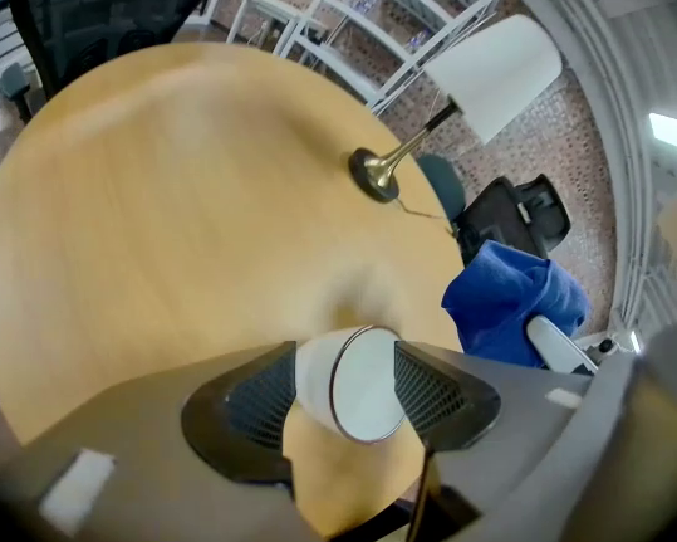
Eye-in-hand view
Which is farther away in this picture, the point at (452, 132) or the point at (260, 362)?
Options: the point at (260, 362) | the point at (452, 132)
the point at (452, 132)
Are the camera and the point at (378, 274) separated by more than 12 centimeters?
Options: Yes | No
Yes
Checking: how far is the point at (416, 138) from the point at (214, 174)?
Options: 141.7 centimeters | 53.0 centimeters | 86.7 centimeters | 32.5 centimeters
32.5 centimeters
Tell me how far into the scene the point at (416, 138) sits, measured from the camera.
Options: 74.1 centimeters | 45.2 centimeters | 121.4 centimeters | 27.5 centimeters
27.5 centimeters
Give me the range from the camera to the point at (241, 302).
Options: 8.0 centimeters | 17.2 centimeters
17.2 centimeters
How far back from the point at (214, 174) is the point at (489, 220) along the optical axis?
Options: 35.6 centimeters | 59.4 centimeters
59.4 centimeters
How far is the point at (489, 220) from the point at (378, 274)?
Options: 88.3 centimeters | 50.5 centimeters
88.3 centimeters
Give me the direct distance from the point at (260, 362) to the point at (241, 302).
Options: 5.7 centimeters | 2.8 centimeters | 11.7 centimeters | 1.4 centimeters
11.7 centimeters
